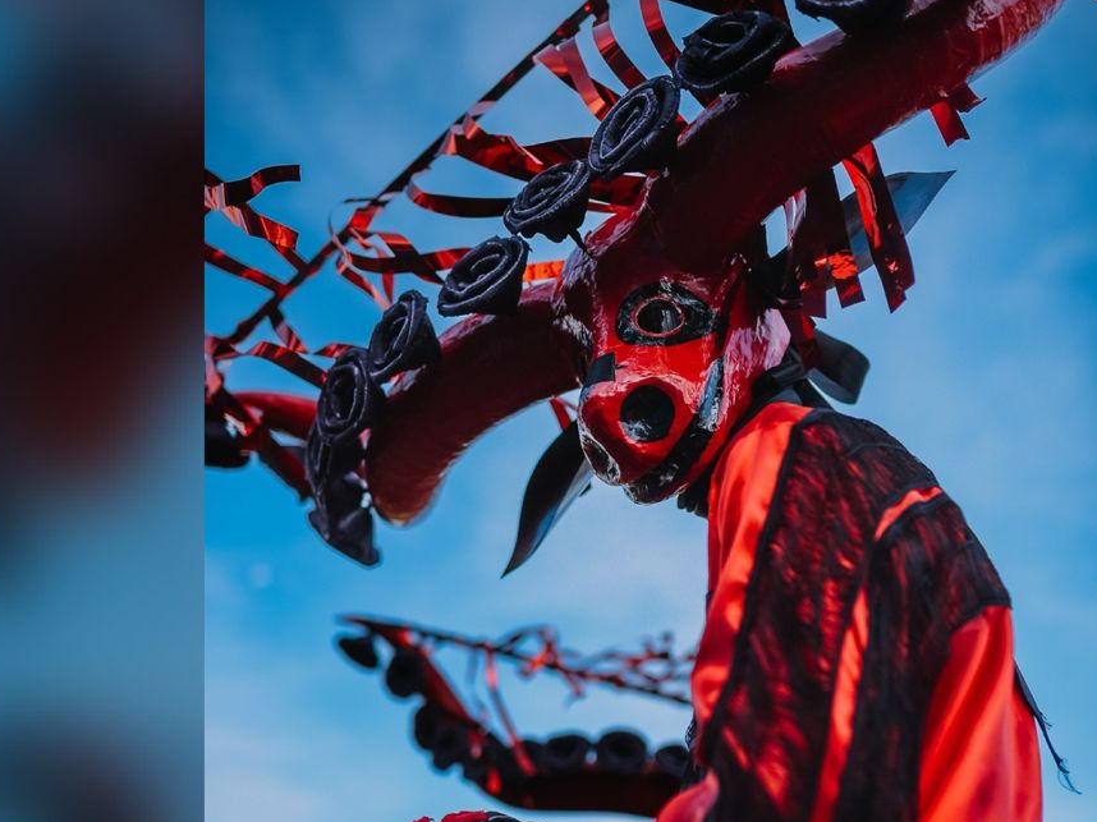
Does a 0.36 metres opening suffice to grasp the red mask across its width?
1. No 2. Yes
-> 2
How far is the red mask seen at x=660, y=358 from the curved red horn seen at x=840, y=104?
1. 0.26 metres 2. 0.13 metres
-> 1
